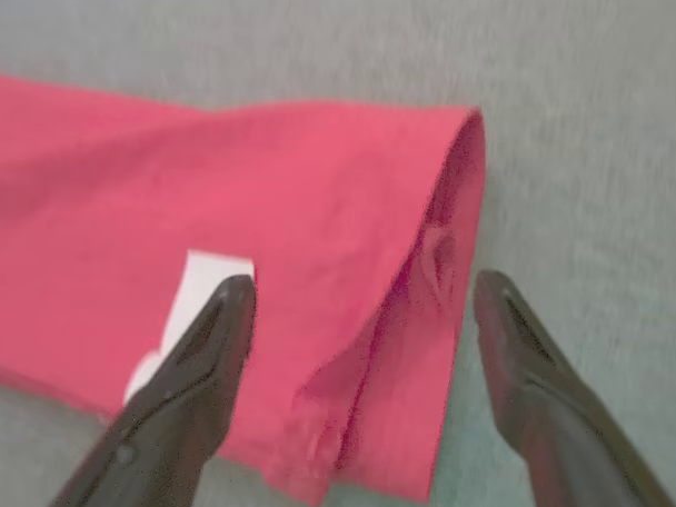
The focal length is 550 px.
[request] Need the farther of the spot at pixel (602, 62) and the spot at pixel (634, 386) from the camera.
[reply] Looks like the spot at pixel (602, 62).
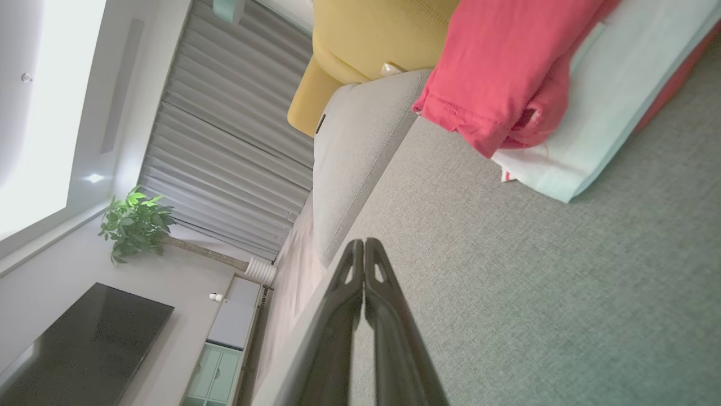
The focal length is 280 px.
[request] Need the farther of the spot at pixel (323, 76) and the spot at pixel (538, 360) from the camera.
[reply] Looks like the spot at pixel (323, 76).
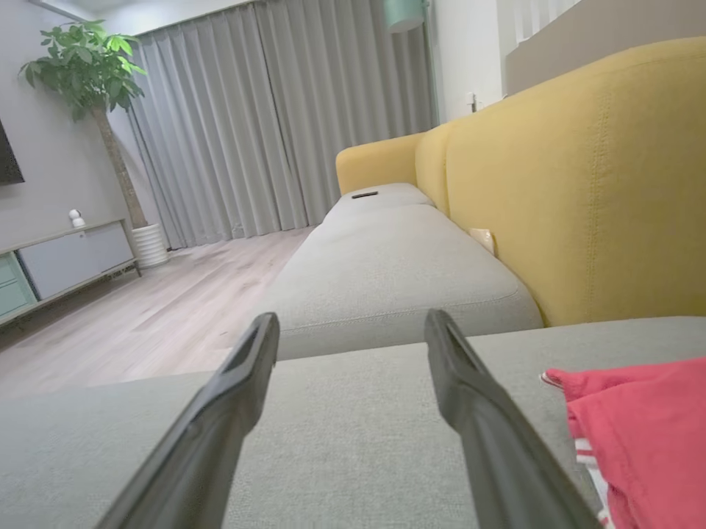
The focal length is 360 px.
[request] Need the farther of the spot at pixel (251, 275) and the spot at pixel (697, 312) from the camera.
[reply] Looks like the spot at pixel (251, 275).
